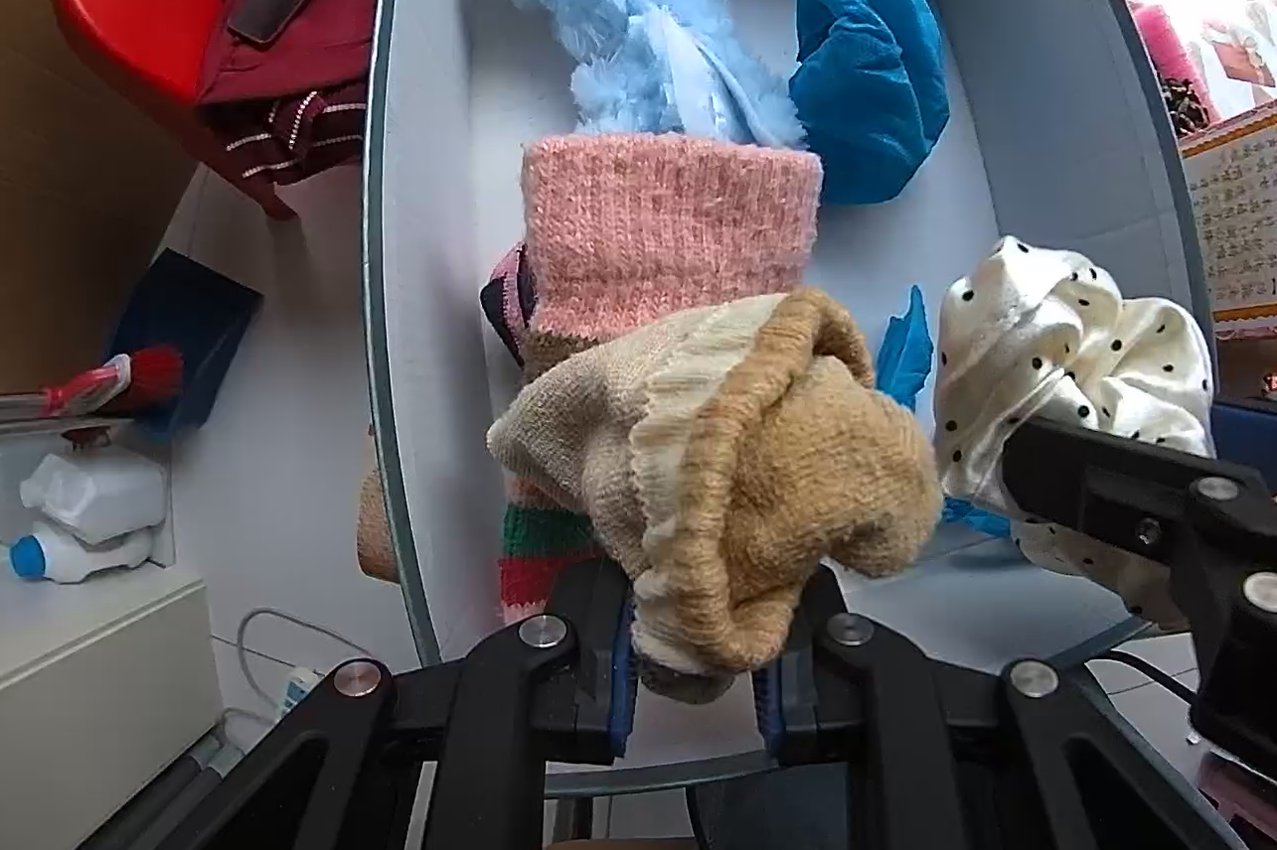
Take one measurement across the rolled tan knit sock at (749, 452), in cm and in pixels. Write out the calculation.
Actual size ≈ 5.1 cm
Edges: (605, 550), (873, 370)
Size in the image = √((873 − 605)² + (550 − 370)²) = 323 px
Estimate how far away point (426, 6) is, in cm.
13.1
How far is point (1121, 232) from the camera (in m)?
0.15
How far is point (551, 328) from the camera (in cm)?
13.0
